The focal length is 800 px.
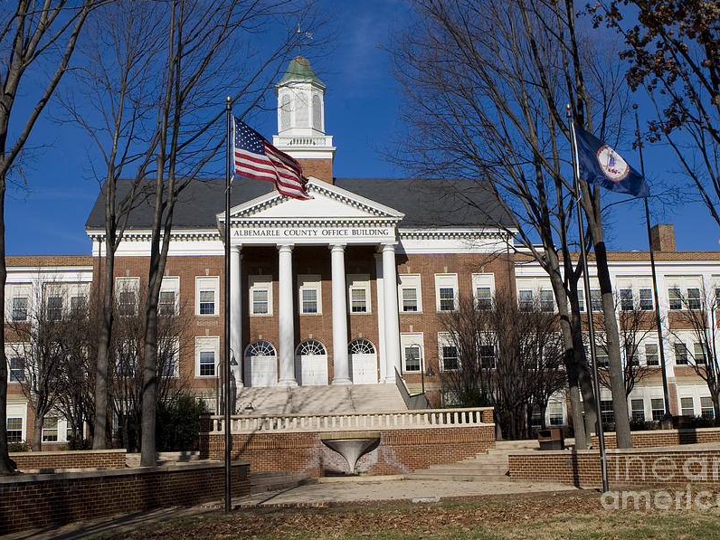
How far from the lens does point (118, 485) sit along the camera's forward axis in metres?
14.7

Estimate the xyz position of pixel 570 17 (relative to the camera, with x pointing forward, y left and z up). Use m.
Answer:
(18.47, -4.88, 5.86)

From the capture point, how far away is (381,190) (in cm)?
5006

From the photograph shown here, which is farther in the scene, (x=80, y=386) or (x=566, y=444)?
(x=80, y=386)

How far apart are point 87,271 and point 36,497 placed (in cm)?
3337

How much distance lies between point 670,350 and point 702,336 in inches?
75.8

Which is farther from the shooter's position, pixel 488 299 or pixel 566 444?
pixel 488 299

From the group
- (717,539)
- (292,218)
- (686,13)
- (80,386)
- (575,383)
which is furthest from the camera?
(292,218)

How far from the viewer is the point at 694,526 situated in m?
10.6

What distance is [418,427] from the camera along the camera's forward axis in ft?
89.1

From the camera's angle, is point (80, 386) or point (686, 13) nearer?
point (686, 13)

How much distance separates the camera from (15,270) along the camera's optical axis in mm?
44375

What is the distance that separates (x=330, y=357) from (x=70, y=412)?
13.4 m

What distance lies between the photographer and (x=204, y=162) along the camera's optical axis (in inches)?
883

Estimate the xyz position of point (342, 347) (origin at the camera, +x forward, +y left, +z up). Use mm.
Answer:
(39440, 874, -3852)

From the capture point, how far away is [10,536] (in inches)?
478

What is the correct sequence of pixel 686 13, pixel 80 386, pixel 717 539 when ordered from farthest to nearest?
pixel 80 386 → pixel 686 13 → pixel 717 539

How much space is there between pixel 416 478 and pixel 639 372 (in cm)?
2450

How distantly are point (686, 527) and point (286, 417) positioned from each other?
18.6 meters

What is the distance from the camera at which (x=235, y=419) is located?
88.8ft

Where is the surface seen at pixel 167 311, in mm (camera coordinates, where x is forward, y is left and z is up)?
(36907, 8911, -1928)

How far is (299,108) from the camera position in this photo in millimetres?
46901

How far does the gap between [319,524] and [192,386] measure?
2970 cm
